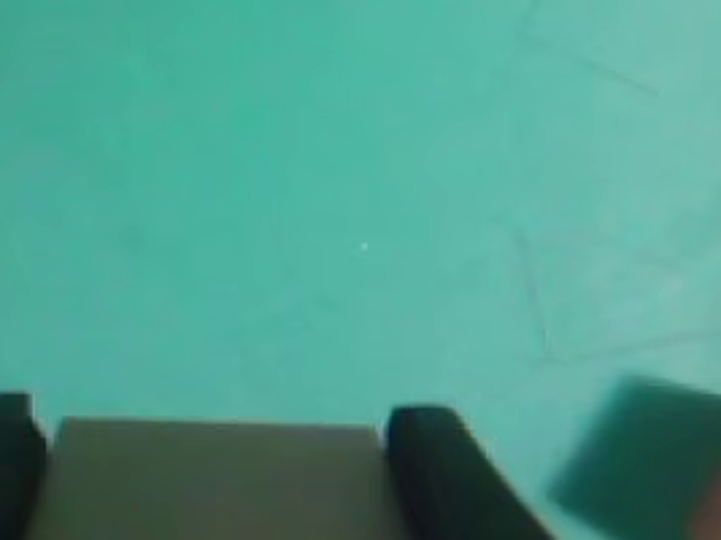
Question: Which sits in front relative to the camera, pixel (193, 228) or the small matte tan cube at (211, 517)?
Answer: The small matte tan cube at (211, 517)

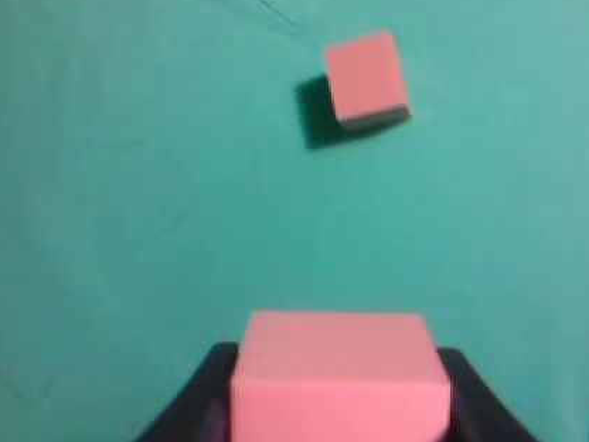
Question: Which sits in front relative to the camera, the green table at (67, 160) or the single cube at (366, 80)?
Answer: The single cube

